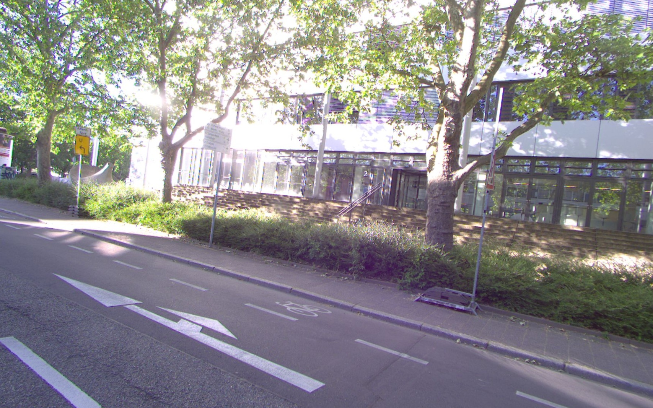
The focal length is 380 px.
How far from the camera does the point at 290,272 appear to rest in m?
9.15

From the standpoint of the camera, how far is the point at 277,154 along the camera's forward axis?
89.6 ft

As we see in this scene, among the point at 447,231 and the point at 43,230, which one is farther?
the point at 43,230

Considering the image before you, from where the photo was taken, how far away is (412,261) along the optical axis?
8271mm

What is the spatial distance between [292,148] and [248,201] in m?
6.52

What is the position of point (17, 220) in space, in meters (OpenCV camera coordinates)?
(-10.70, 0.55, 12.99)

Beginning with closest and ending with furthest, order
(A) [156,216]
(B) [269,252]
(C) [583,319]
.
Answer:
(C) [583,319], (B) [269,252], (A) [156,216]

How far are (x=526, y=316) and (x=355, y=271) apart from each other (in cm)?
358

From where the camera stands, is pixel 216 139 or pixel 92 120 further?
pixel 92 120

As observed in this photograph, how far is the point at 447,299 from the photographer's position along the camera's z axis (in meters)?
7.23

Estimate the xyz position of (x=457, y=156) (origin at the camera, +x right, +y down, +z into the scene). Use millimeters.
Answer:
(3018, -1047, 8767)

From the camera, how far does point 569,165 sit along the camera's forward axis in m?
22.0

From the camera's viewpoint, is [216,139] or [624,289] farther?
[216,139]

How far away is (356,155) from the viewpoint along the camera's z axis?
24.0 m

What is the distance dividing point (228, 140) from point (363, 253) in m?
5.44

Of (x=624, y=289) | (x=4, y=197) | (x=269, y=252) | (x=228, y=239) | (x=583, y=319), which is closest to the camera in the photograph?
(x=583, y=319)

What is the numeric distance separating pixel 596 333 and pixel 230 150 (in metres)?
9.78

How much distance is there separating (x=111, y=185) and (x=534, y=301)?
18581 millimetres

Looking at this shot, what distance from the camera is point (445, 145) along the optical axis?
28.5 feet

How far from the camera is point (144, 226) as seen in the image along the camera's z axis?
13.4 metres

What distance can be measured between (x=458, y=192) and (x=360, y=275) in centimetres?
292

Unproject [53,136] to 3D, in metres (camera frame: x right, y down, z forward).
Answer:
(-16.67, -3.96, 23.06)

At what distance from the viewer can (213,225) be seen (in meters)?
11.2
